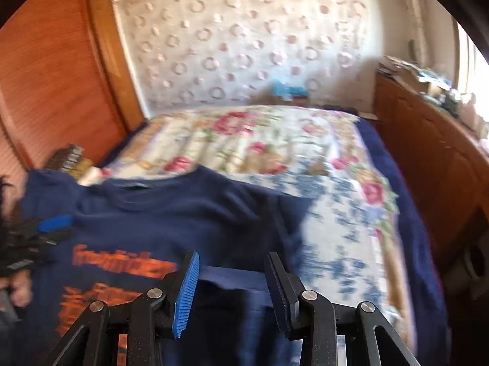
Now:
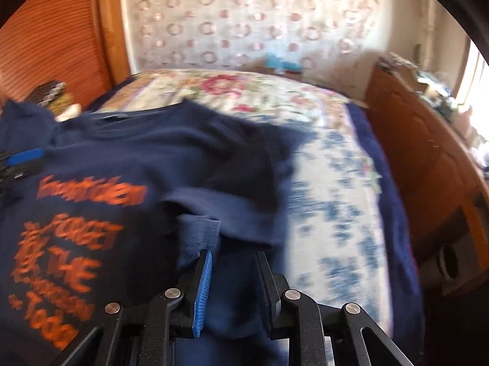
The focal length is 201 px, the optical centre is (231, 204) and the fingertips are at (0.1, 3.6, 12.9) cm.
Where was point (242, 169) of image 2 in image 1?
[257, 247]
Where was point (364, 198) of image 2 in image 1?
[370, 249]
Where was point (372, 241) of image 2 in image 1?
[377, 289]
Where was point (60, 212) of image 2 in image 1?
[99, 281]
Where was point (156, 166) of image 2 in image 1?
[183, 242]
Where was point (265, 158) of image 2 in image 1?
[276, 234]
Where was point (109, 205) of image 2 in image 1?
[145, 278]
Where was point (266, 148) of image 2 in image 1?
[276, 224]
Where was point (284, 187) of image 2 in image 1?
[294, 260]
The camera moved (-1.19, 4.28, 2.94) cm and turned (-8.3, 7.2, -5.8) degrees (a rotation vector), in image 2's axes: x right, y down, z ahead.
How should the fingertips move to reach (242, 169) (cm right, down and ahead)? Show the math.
Match in image 1: (257, 247)
Lens distortion: small
Corrected for the turn = (257, 247) rotated by (8.3, -7.2, 5.8) degrees = (228, 218)
Shift in y = 218 - 169 = 49 px
Pixels from centre = 218 - 204 = 14 px
Depth = (focal length × move down - pixels from centre × move ahead) / shift = (201 × 4.28 - 14 × 2.94) / 49 = (860.28 - 41.16) / 49 = 819.12 / 49 = 16.7 cm
Right of the camera = (x - centre x) × depth / focal length = (242 - 231) × 16.7 / 201 = 0.9 cm
Down from the camera = (y - centre y) × depth / focal length = (169 - 204) × 16.7 / 201 = -2.9 cm
Offset = (right, down, depth) - fingertips = (0.9, -2.9, 16.7) - (0.1, 3.6, 12.9) = (0.8, -6.5, 3.8) cm
Between the fingers? no
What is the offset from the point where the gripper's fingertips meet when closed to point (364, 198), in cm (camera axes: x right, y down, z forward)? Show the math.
Match in image 1: (370, 249)
Lens distortion: too large to triangulate
Depth by eye ≈ 18.1 cm
Right of the camera ≈ 14.2 cm
Down from the camera ≈ -0.6 cm
Offset = (right, down, depth) - fingertips = (14.2, -0.6, 18.1) - (0.1, 3.6, 12.9) = (14.1, -4.2, 5.2) cm
Between the fingers? no
